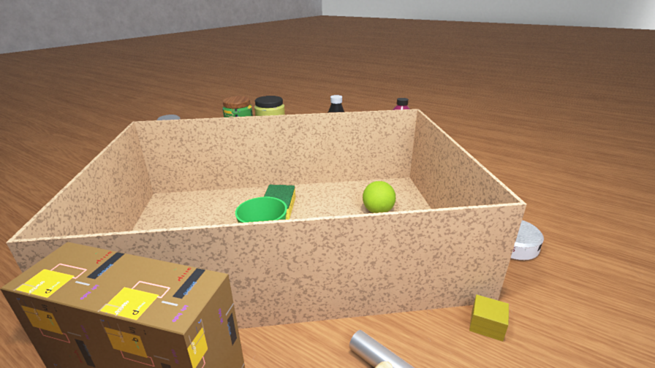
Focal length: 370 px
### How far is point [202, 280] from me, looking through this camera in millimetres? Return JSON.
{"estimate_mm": 294}

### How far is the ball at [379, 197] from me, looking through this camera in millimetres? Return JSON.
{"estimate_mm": 703}

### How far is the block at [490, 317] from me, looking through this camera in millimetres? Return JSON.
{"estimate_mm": 474}

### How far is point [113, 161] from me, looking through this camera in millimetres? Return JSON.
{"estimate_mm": 643}

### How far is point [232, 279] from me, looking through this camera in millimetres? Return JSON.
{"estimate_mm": 458}

